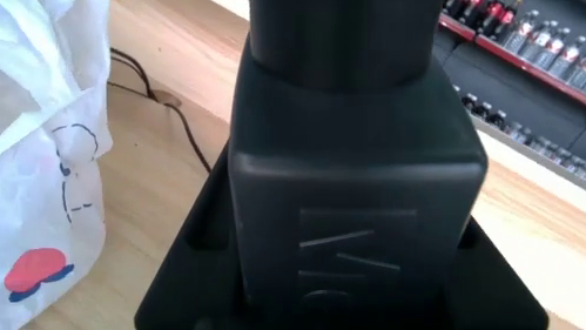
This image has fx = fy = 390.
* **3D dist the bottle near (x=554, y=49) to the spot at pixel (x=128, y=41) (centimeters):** 167
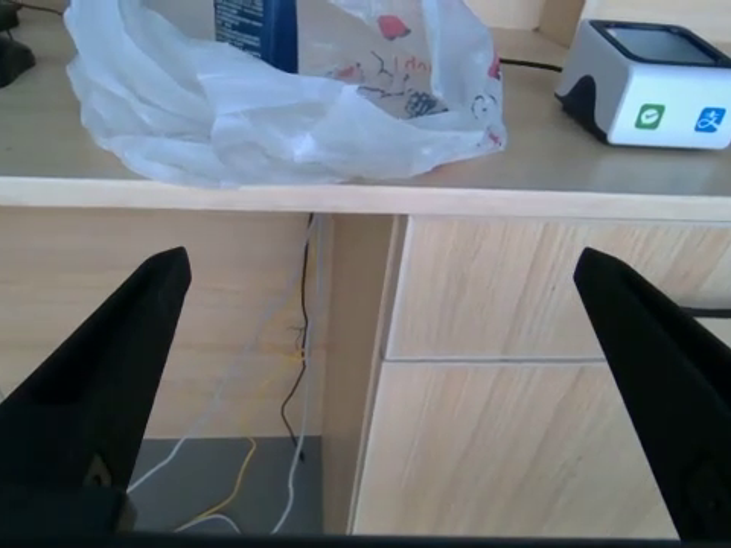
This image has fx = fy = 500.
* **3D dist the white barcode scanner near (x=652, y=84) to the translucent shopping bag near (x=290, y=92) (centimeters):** 28
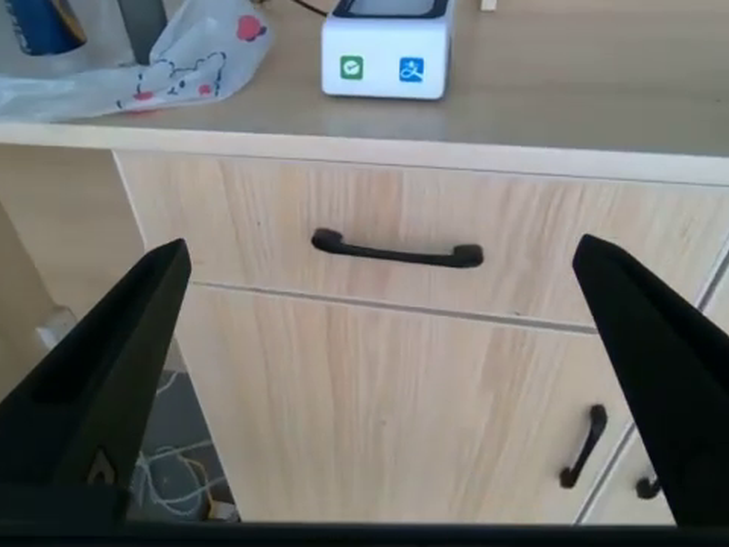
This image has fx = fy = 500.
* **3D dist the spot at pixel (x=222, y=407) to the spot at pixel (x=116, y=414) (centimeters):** 42
